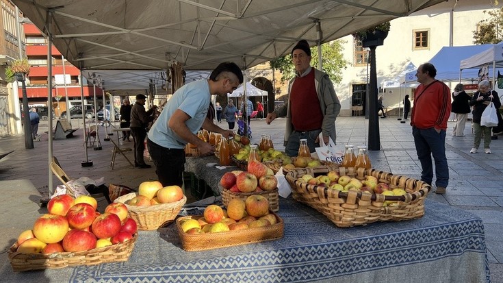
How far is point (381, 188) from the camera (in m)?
1.938
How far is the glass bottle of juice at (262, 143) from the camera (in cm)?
371.5
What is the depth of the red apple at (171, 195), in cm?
191.0
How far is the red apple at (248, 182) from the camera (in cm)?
198.0
